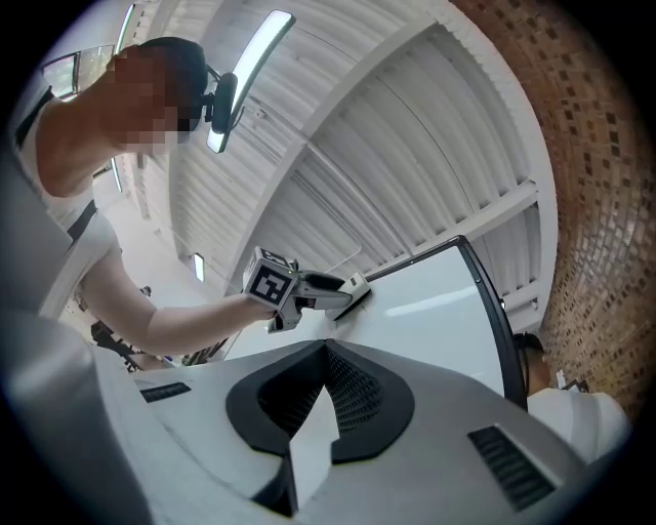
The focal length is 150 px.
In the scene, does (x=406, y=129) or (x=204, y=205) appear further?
(x=204, y=205)

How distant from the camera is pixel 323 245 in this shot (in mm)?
2013

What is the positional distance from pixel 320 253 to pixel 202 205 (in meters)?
2.233

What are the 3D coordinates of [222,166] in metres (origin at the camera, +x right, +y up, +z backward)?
(-1.337, 1.223, -1.632)

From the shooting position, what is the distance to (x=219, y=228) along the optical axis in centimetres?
241.9

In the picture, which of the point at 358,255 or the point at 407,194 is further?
the point at 358,255

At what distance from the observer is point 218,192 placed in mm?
1918

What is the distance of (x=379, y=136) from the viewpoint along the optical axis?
1.056 meters

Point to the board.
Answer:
[442,309]

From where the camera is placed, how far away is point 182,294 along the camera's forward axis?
327.5cm

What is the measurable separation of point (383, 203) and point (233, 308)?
1.540m

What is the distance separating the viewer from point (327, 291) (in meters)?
0.297

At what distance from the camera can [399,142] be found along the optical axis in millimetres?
1033

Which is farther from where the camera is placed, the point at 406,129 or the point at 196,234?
the point at 196,234

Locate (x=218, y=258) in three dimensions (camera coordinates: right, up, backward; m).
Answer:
(-2.397, 0.017, -3.102)

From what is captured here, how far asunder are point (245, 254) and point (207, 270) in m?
2.089

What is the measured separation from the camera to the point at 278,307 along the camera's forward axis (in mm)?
252

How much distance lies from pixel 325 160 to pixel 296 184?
499 mm
